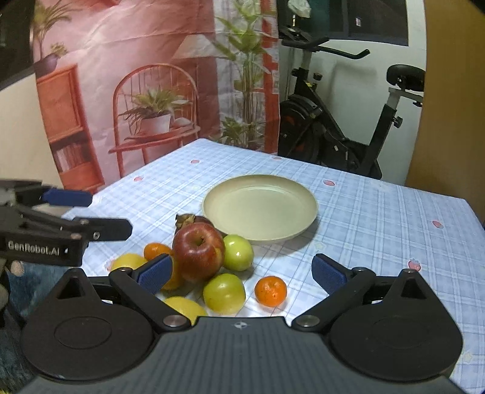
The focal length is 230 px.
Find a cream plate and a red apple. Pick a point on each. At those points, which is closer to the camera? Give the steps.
Cream plate: pixel (260, 208), depth ≈ 40.5 cm
Red apple: pixel (197, 246), depth ≈ 24.5 cm
Comparison: 24.5 < 40.5
Closer: red apple
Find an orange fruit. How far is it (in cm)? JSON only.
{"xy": [270, 289], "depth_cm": 23.4}
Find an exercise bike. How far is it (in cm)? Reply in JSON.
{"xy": [310, 134], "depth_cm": 125.0}
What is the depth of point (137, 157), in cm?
98.5
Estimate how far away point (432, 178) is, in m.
0.458
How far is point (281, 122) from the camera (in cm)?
139.6
